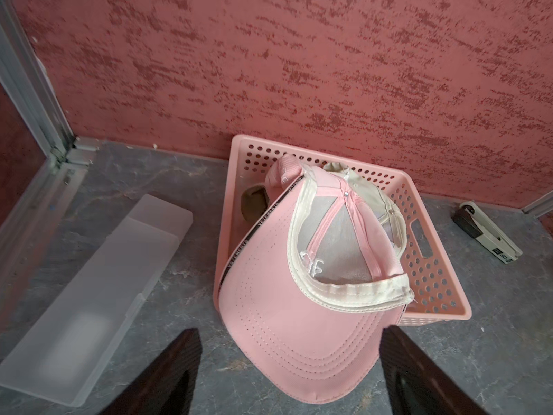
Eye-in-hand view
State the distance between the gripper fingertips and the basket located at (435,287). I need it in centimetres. approx. 35.8 cm
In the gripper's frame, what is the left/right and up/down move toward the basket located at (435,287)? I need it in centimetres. 22.6 cm right, then 18.3 cm down
